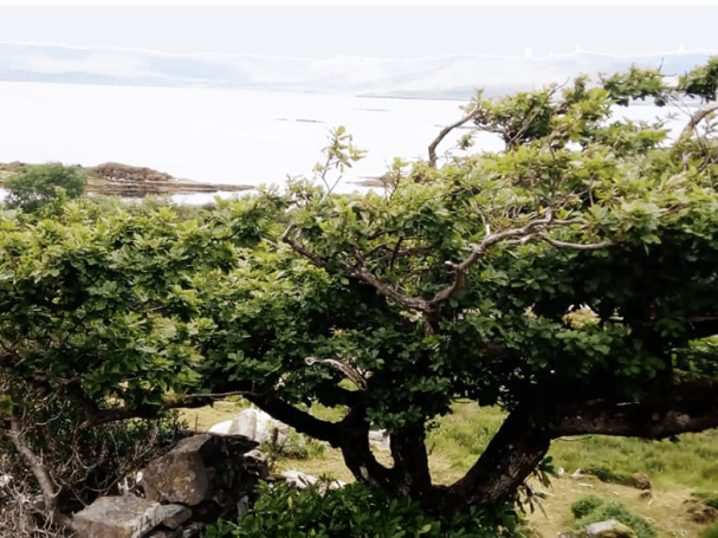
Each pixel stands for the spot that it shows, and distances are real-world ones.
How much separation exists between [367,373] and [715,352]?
13.2ft

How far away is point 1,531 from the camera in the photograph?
1013 centimetres

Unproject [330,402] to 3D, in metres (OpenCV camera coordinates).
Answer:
(-0.32, 1.49, 10.40)

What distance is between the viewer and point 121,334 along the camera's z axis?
9.38 m

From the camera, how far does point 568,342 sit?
8.30 metres

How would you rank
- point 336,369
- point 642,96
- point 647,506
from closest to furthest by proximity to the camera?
point 336,369
point 642,96
point 647,506

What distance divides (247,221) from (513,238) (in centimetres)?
255

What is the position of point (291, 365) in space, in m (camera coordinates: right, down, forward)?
(-0.72, 1.03, 9.88)

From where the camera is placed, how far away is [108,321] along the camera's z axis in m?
9.46

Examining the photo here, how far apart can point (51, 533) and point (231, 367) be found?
264 cm

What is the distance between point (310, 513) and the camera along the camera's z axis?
9974mm

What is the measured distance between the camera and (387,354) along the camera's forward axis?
9871 mm

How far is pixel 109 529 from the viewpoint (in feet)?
33.1

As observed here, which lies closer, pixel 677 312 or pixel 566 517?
pixel 677 312

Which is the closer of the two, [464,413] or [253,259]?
[253,259]

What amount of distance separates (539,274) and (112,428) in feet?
20.3

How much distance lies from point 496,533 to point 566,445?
31.2ft

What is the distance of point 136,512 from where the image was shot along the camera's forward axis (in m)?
10.3

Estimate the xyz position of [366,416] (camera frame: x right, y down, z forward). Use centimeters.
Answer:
(7, 153, 964)

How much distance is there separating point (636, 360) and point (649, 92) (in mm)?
4709

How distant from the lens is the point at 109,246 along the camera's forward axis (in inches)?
355

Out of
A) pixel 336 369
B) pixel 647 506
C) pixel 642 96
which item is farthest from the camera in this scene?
pixel 647 506

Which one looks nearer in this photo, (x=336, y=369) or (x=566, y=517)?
(x=336, y=369)
